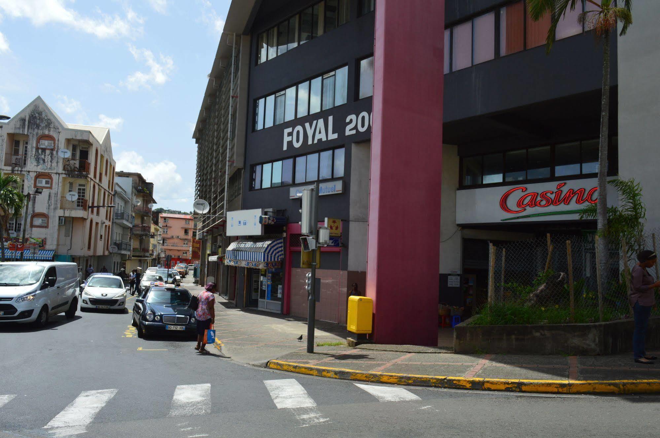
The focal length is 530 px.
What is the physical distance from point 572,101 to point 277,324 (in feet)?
40.1

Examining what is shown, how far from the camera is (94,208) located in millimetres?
53688

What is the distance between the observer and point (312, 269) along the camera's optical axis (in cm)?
1172

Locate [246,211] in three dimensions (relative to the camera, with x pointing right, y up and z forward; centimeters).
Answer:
(-394, 35, 2525)

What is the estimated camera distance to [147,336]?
14859 millimetres

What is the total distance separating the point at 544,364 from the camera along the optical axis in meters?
9.19

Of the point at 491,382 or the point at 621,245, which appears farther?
the point at 621,245

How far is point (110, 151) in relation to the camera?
199ft

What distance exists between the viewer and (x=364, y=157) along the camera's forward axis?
20.6 m

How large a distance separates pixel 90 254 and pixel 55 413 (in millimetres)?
50675

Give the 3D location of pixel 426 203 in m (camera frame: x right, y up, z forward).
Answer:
(2.57, 0.42, 14.19)

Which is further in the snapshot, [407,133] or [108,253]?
[108,253]

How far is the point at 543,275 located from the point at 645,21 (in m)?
7.21

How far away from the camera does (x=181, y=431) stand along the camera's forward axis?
230 inches

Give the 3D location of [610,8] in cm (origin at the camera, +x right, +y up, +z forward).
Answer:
(613, 462, 1166)

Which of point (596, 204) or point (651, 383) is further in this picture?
point (596, 204)

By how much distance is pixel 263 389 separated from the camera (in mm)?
8227

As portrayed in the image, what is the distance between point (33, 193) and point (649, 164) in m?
46.9

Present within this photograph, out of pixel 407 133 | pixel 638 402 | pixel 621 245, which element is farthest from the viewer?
pixel 407 133

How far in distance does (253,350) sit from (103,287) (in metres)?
12.5

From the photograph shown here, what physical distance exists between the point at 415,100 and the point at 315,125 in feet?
29.1

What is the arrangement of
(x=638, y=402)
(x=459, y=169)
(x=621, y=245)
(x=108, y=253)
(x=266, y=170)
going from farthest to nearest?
(x=108, y=253)
(x=266, y=170)
(x=459, y=169)
(x=621, y=245)
(x=638, y=402)

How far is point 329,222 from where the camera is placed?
65.8ft
